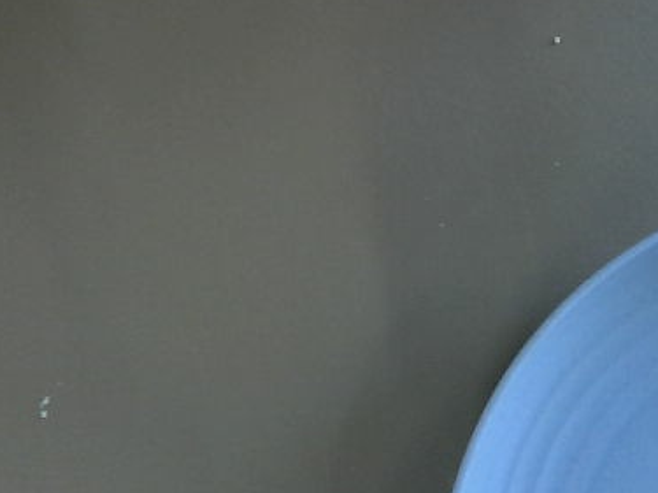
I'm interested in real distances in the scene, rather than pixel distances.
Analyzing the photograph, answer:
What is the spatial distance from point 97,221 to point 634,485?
0.177m

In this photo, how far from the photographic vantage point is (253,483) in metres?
0.239

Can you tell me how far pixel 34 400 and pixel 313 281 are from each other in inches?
3.46

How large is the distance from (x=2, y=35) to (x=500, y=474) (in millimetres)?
194

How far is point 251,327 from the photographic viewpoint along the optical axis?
243mm

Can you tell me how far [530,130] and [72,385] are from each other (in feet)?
0.515

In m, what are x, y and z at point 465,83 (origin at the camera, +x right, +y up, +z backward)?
(0.042, 0.050, -0.251)

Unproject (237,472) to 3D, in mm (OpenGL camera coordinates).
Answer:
(-27, -66, -239)

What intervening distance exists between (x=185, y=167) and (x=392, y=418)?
0.097 m

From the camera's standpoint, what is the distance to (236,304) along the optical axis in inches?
9.58

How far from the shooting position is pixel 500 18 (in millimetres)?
253

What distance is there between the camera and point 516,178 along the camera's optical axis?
24.9cm

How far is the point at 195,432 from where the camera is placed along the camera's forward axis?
24.0cm

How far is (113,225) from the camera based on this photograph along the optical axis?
0.800 ft

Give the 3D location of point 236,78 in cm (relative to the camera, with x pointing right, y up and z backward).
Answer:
(-2.8, 5.1, -24.9)

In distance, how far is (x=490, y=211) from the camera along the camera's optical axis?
248 millimetres

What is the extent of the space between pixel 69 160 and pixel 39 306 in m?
0.044

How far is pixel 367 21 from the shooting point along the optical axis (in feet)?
0.825
